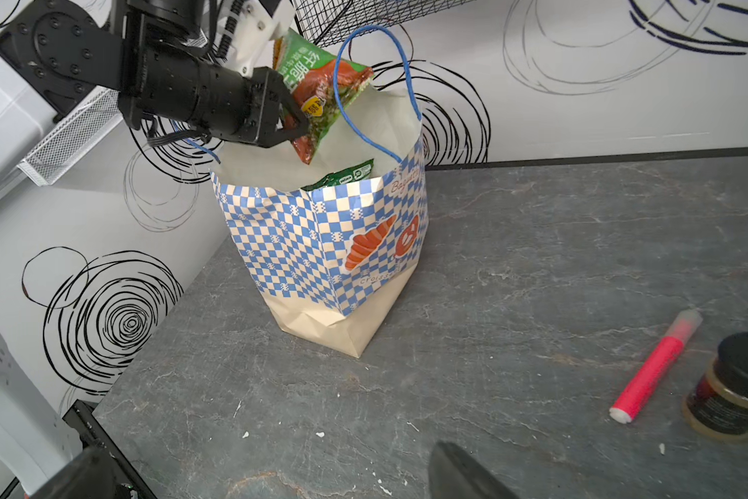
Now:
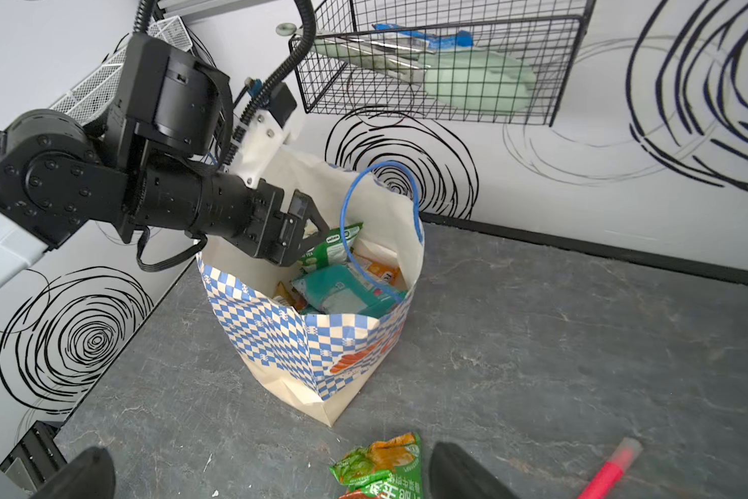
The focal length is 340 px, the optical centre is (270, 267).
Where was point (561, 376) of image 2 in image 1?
[600, 272]
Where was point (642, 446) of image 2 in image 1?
[702, 317]
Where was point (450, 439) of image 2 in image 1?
[484, 348]
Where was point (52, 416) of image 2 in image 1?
[91, 396]
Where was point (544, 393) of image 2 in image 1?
[583, 289]
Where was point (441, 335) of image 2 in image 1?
[466, 259]
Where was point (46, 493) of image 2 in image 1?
on the gripper
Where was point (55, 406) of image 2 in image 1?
[94, 386]
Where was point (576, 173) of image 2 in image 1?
[586, 81]
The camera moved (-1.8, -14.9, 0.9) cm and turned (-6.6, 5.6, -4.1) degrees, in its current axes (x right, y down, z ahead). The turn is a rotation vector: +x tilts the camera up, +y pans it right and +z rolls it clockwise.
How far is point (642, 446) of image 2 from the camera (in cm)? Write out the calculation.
Same point in image 1: (702, 317)
Lens distortion: small, but non-square pixels can throw off triangulation
Depth ≈ 37.4 cm
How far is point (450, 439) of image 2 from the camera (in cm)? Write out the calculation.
Same point in image 1: (484, 348)
Lens distortion: small, but non-square pixels can throw off triangulation
Depth ≈ 44.1 cm
